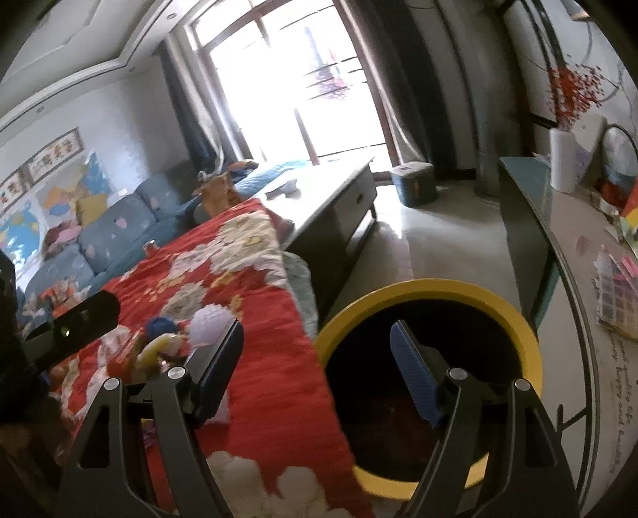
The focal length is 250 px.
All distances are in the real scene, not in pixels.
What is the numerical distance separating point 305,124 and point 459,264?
1947 mm

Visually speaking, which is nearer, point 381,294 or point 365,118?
point 381,294

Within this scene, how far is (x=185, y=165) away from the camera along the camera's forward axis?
2604mm

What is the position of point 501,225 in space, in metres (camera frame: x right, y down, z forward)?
(1.028, -0.204, 1.071)

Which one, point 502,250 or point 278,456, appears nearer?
point 278,456

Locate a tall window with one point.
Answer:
(303, 84)

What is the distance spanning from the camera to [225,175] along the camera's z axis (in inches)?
40.11

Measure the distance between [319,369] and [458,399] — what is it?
164 mm

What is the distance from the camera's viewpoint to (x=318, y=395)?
0.588 feet

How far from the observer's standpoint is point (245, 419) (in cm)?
16.3

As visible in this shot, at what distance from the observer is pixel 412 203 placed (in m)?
1.547

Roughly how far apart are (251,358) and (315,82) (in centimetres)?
241.9

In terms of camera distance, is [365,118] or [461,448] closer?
[461,448]

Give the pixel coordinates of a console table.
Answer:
[558,239]

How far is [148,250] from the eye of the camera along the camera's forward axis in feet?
2.695

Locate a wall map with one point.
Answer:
[52, 187]

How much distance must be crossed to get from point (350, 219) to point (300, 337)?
995mm

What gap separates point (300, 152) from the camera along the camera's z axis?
2.380 m

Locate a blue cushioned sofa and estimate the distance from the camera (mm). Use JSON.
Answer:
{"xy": [116, 235], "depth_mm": 1897}

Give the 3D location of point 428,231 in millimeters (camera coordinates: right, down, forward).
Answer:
(639, -177, 1290)

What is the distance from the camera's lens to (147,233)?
2038 millimetres

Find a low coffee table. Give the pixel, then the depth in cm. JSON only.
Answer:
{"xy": [331, 195], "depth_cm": 101.6}
